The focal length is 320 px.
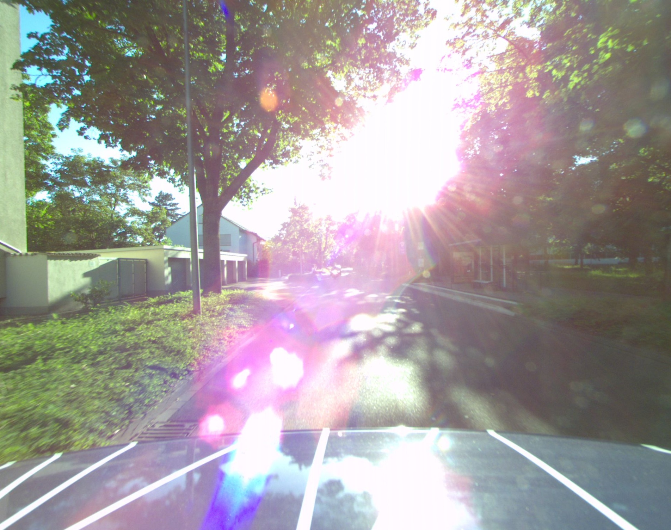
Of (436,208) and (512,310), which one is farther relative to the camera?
(436,208)

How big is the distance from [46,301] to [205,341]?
318 inches

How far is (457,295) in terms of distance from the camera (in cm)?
1650

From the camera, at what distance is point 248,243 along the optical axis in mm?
44930

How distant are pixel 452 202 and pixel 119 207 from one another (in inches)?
997

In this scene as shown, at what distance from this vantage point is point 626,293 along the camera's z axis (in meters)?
14.0

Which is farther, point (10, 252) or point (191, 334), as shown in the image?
point (10, 252)

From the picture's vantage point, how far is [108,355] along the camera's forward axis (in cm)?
398

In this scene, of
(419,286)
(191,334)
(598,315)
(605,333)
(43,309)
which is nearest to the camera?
(191,334)

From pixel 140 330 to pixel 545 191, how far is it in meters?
22.4

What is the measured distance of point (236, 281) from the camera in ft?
88.0

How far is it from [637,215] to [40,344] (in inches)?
702

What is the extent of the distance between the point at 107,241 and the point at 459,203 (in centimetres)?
2675

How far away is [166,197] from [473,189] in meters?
71.6

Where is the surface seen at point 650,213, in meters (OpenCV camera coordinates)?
(10.97, -1.81, 11.55)

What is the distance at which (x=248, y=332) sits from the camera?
7.25 m

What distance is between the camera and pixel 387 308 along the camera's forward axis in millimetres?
12925

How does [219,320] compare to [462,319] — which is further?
[462,319]

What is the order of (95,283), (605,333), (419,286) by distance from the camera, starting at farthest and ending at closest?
(419,286), (95,283), (605,333)

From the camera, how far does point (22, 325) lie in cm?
877

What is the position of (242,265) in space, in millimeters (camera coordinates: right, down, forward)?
(-8592, 30, 29503)

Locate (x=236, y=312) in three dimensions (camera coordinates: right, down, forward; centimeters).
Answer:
(-243, 117, 778)

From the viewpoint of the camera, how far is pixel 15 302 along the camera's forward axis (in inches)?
385
